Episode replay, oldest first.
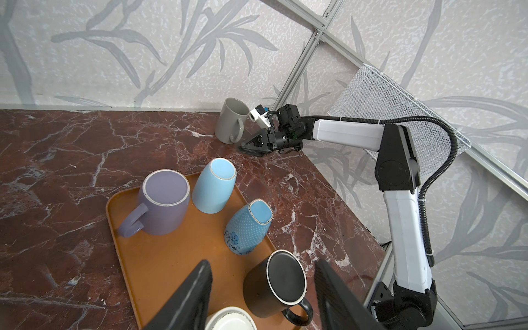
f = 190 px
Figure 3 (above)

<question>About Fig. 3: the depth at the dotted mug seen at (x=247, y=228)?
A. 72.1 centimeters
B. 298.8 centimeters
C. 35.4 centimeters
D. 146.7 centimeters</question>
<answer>C. 35.4 centimeters</answer>
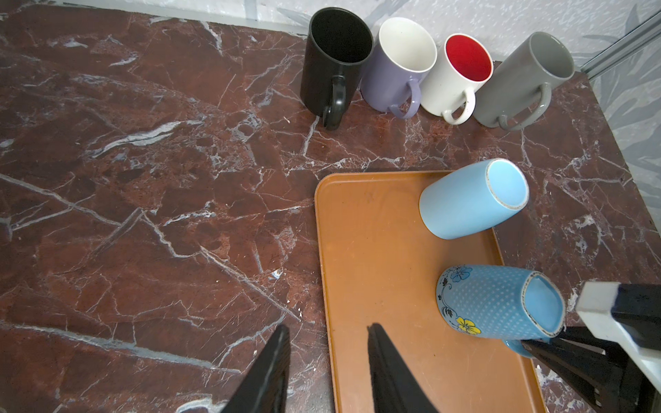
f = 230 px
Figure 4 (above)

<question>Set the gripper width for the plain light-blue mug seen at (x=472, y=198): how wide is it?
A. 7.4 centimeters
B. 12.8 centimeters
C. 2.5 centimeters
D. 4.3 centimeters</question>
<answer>A. 7.4 centimeters</answer>
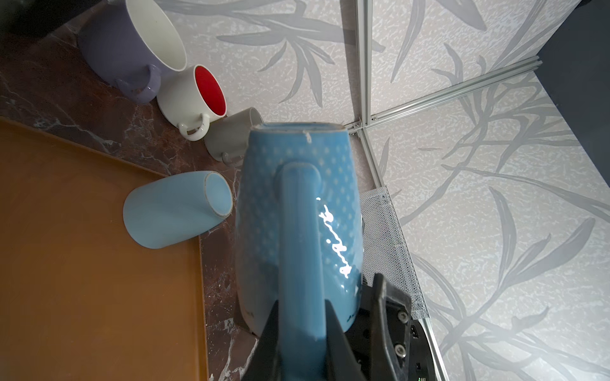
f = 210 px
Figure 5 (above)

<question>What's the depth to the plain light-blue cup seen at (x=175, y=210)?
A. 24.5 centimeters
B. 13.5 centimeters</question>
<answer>A. 24.5 centimeters</answer>
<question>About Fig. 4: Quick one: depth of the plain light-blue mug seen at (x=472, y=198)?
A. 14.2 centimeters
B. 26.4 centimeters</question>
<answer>B. 26.4 centimeters</answer>
